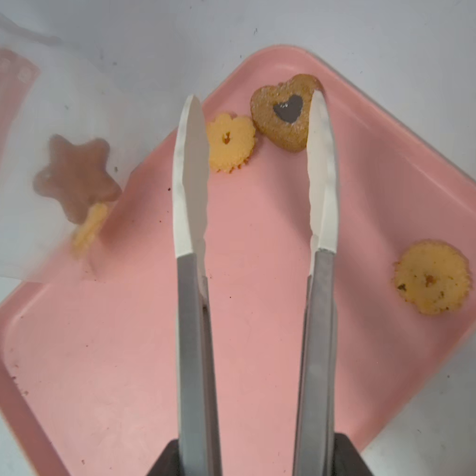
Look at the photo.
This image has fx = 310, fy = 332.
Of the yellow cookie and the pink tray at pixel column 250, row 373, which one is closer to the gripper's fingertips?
the pink tray

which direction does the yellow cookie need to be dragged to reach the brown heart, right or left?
right

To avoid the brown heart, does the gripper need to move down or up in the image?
down

